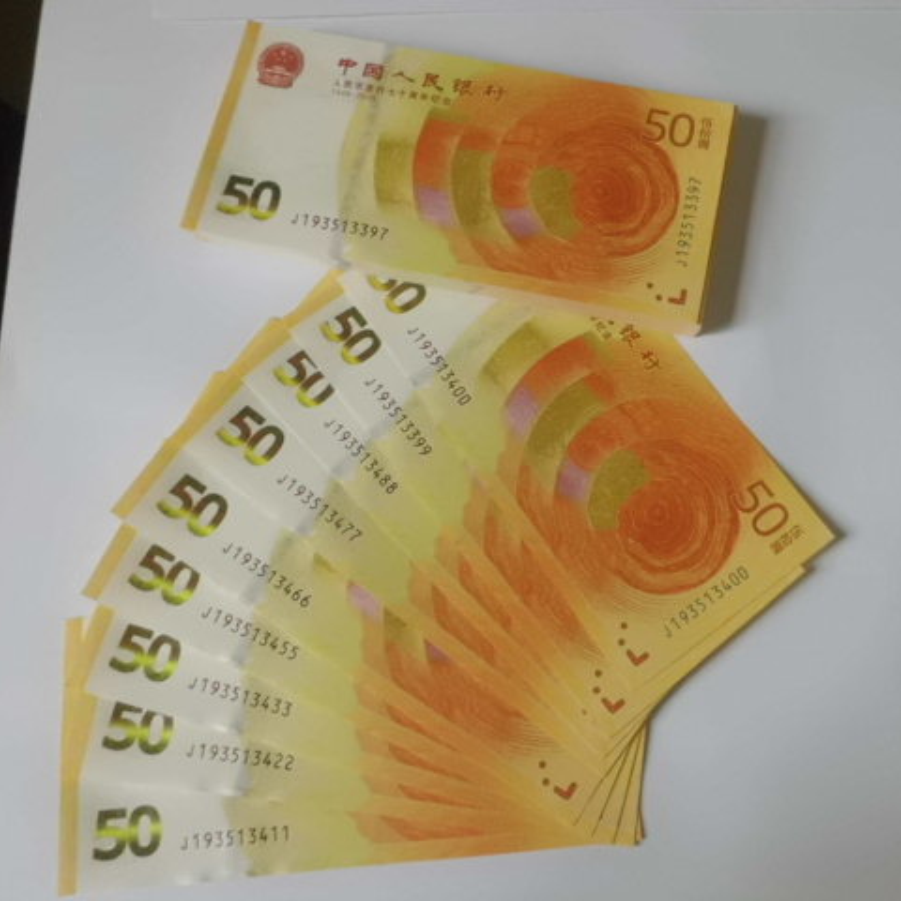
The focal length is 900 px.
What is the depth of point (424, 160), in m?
0.263
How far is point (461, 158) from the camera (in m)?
0.263
